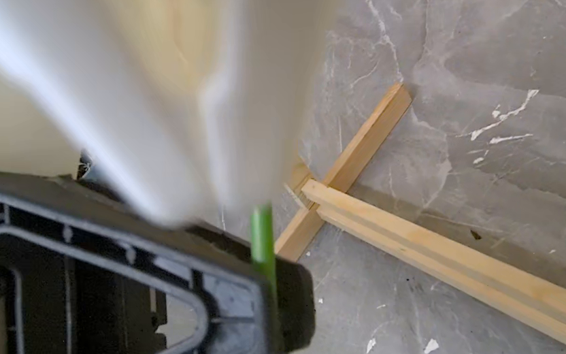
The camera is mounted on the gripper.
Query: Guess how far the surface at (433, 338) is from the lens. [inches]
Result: 12.0
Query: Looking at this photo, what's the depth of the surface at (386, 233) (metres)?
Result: 0.330
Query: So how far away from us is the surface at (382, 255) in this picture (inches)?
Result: 14.4
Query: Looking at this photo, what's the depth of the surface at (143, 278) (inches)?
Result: 3.5
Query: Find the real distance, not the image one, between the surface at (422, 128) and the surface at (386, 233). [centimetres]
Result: 13.7
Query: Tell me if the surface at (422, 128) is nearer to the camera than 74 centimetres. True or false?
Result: true
